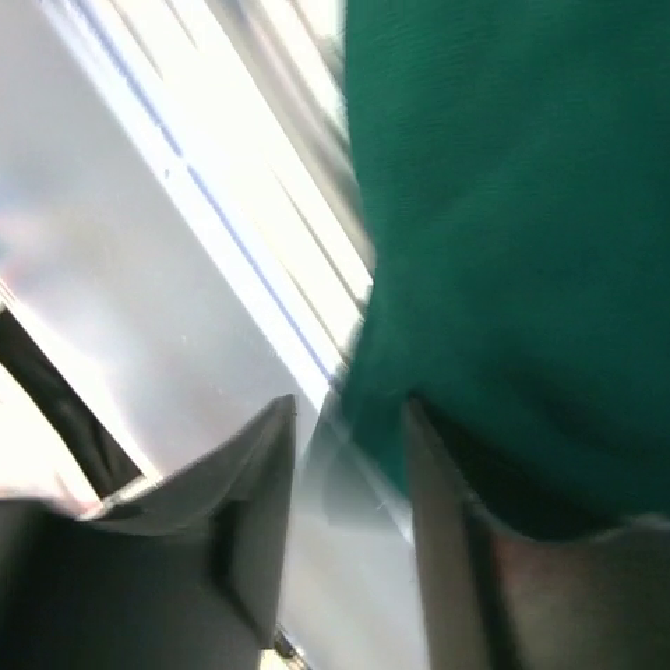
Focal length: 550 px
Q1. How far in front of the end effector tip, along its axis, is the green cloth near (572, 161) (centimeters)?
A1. The green cloth near (572, 161) is 2.1 cm ahead.

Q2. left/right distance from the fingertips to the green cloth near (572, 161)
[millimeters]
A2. For the green cloth near (572, 161): 48 mm to the right.

